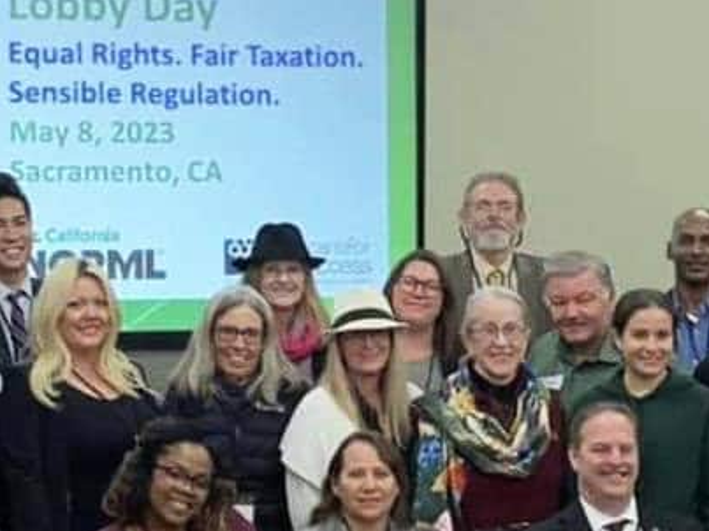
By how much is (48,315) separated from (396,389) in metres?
0.67

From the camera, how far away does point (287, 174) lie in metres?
7.97

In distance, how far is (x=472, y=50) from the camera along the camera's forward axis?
319 inches

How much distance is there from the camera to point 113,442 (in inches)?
206

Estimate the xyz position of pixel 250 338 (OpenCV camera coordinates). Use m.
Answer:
(-0.19, 0.14, 5.24)

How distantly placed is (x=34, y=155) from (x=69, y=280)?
102 inches

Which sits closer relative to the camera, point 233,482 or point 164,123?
point 233,482

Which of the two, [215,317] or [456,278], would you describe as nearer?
[215,317]

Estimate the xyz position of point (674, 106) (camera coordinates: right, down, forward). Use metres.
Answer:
(0.94, -0.47, 8.19)

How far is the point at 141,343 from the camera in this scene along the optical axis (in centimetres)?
790

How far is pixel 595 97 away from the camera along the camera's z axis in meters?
8.15

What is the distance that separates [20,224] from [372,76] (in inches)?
88.8

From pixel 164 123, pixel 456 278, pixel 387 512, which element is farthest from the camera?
pixel 164 123

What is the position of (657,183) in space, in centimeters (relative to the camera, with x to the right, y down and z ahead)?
(88, -24, 818)

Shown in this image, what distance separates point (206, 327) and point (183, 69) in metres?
2.69

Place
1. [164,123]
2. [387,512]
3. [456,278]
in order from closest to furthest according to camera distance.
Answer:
[387,512] < [456,278] < [164,123]

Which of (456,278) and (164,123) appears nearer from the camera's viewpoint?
(456,278)

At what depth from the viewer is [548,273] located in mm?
5629

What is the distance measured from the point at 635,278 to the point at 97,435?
129 inches

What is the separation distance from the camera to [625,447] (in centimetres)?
488

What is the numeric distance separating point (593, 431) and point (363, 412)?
0.51 metres

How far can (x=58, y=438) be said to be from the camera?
5226 mm

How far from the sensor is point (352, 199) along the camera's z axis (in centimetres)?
801
